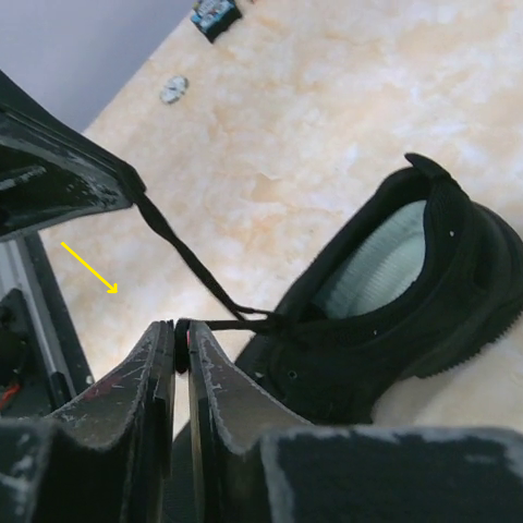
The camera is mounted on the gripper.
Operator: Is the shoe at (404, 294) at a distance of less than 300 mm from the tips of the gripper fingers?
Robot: yes
